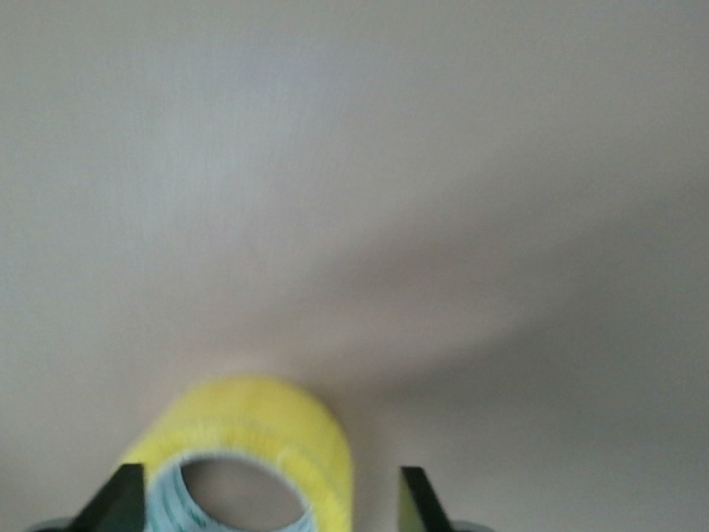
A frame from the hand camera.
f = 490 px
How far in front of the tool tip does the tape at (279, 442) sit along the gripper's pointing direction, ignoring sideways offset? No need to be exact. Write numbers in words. Three centimetres
